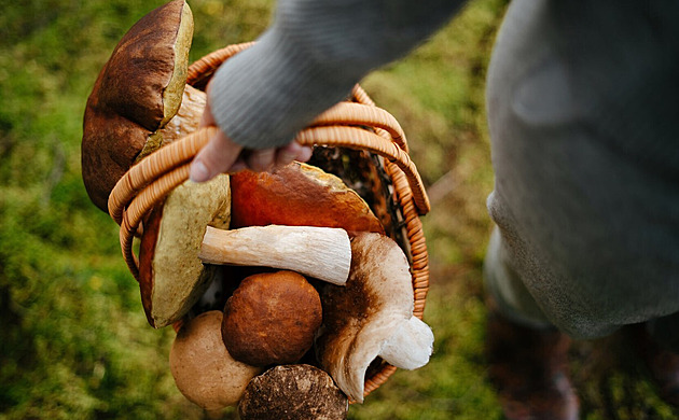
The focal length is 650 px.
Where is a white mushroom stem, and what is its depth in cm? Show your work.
Position in the image: (282, 250)
Edge pixels: (203, 242), (350, 255)
Size in the image = √((350 - 203)² + (255 - 242)²) = 148 px
Real size ≈ 13.6 cm
Depth = focal length × real size / size in the image = 650 × 13.6 / 148 = 59.7 cm
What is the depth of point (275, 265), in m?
0.598
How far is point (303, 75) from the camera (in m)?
0.391
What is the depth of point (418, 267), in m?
0.631
